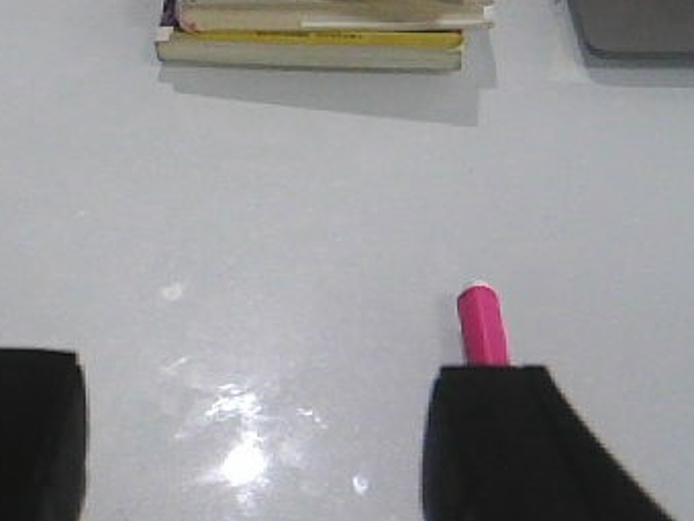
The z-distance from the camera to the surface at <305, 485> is 0.35 meters.
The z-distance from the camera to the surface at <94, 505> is 0.35 meters.
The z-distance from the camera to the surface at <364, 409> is 0.38 meters.
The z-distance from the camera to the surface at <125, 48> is 0.51 meters.
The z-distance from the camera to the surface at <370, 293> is 0.41 meters.
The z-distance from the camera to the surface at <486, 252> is 0.43 meters.
